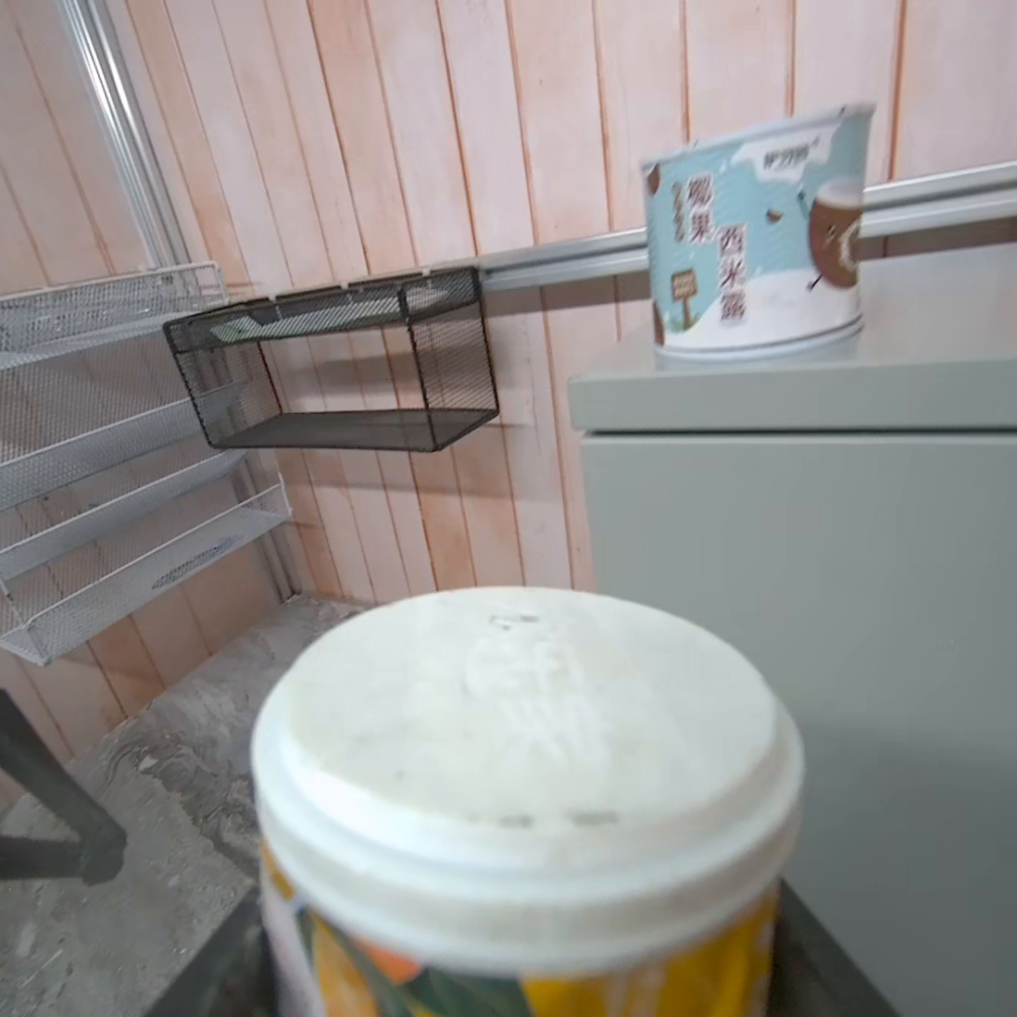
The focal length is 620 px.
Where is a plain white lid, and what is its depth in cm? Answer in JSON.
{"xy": [530, 766], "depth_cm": 6.3}
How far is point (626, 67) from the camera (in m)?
0.488
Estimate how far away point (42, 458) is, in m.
0.603
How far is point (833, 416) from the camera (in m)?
0.195
